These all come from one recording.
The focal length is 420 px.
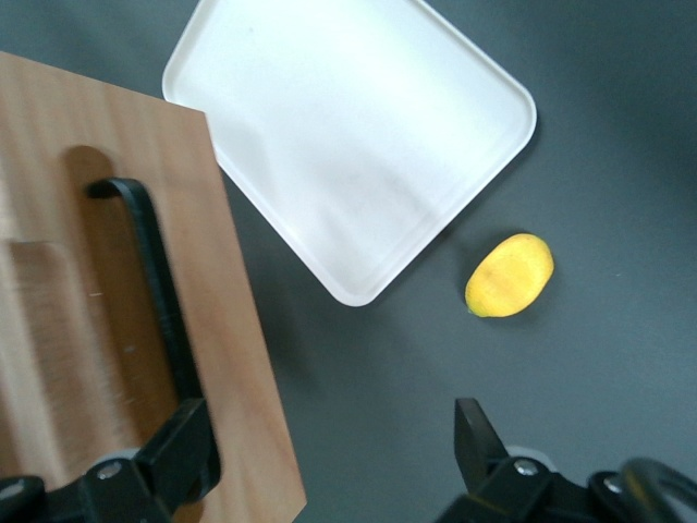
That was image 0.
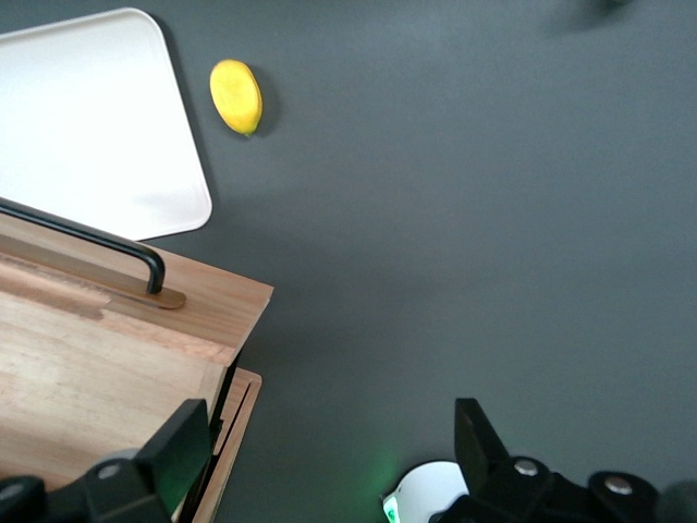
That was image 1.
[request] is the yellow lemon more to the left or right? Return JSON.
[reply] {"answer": "left"}
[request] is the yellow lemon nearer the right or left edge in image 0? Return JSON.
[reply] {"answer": "right"}
